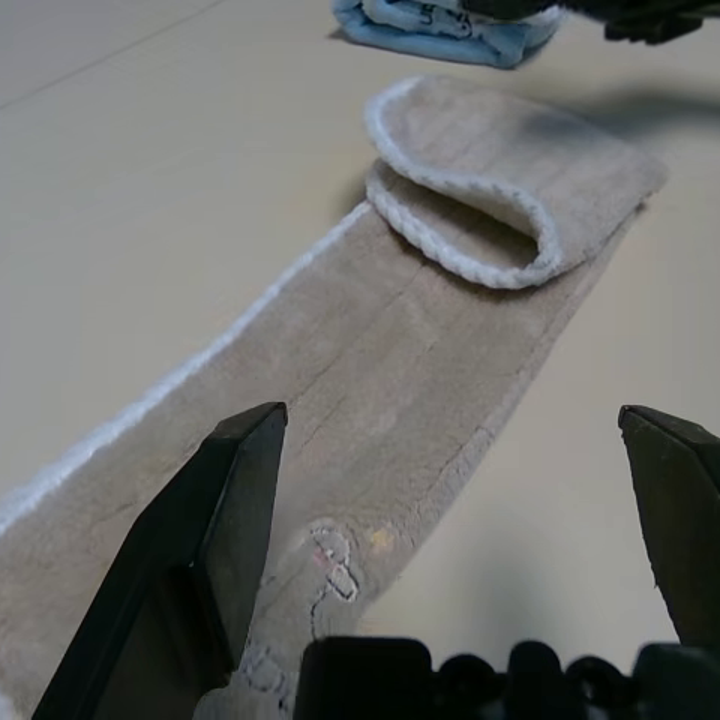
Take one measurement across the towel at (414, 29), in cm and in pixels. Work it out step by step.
Real size ≈ 16.5 cm
Opposite edges: (341, 24), (548, 39)
Apparent size = √((548 − 341)² + (39 − 24)²) = 208 px
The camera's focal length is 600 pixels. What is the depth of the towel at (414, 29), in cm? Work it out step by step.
Distance from the camera = focal length × real size ÷ apparent size = 600 × 16.5 ÷ 208 = 47.6 cm
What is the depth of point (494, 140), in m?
0.291
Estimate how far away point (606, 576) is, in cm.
18.8
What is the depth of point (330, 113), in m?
0.396
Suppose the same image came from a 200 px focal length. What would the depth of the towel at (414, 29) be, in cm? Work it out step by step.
Distance from the camera = focal length × real size ÷ apparent size = 200 × 16.5 ÷ 208 = 15.9 cm
